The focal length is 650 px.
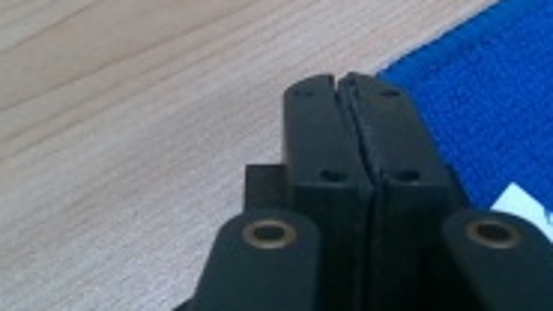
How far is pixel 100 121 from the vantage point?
116 mm

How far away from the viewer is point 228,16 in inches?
4.98

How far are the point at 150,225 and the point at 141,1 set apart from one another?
0.046 metres

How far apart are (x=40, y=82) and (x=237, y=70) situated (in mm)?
37

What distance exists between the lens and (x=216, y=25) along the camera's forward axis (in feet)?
0.412

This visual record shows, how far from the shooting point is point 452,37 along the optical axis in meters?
0.128

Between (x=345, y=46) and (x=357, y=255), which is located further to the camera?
(x=345, y=46)

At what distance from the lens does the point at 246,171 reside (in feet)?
0.345

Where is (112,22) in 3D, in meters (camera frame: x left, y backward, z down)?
(0.032, -0.125, -0.026)

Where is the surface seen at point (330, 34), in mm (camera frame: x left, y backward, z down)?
(-11, -126, -24)

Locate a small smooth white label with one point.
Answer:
(551, 234)

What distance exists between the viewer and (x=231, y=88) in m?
0.121

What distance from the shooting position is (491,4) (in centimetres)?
13.1

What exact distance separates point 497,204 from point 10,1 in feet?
0.324

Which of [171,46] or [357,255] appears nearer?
[357,255]

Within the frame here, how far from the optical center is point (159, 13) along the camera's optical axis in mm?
126

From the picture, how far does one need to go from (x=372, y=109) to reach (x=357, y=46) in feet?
0.123

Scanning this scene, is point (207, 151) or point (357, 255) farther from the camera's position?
point (207, 151)
